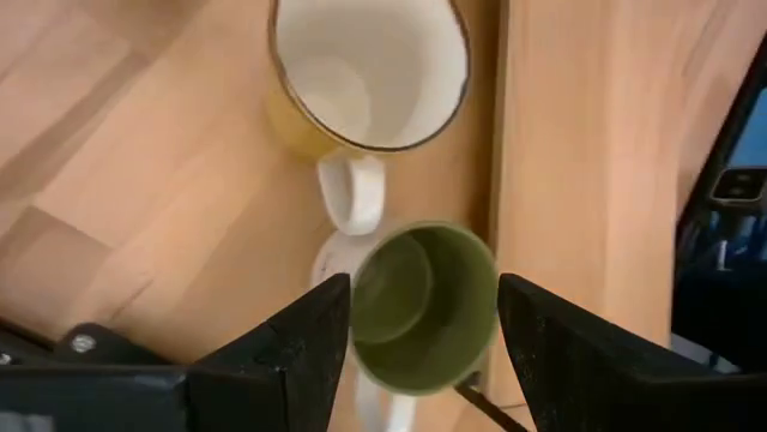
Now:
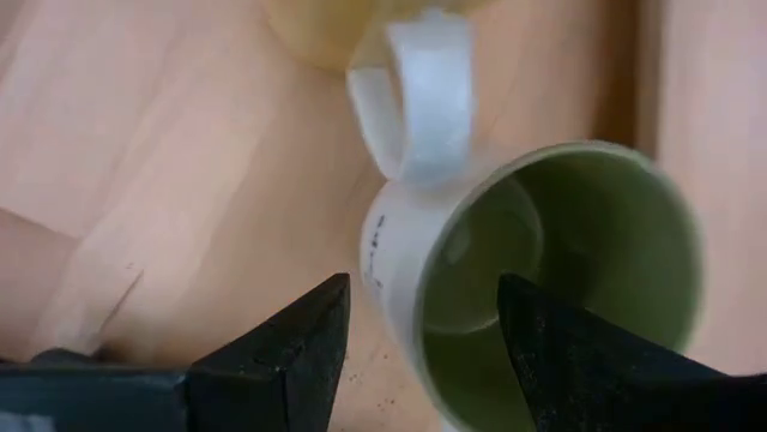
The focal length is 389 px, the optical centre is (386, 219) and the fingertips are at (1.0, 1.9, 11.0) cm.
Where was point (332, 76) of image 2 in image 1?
[305, 161]
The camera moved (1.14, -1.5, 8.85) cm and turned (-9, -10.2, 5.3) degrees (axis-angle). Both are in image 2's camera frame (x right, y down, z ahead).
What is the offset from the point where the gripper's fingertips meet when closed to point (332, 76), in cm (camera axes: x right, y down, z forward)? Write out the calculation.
Match in image 1: (305, 161)
Lens distortion: small
Without the rotation = (305, 161) rotated by (9, 10.2, -5.3) degrees = (366, 103)
Disparity in x = 366 - 332 = 34 px
Pixels from centre = 366 - 386 = -20 px
Depth = (focal length · move right - pixels from centre · move ahead) / disparity = (389 · 1.14 - (-20) · 8.85) / 34 = (443.46 - (-177)) / 34 = 620.46 / 34 = 18.2 cm
Right of the camera = (x - centre x) · depth / focal length = (332 - 386) · 18.2 / 389 = -2.5 cm
Down from the camera = (y - centre y) · depth / focal length = (76 - 219) · 18.2 / 389 = -6.7 cm
Offset = (right, down, depth) - fingertips = (-2.5, -6.7, 18.2) - (1.0, 1.9, 11.0) = (-3.5, -8.6, 7.2) cm
Between the fingers? no
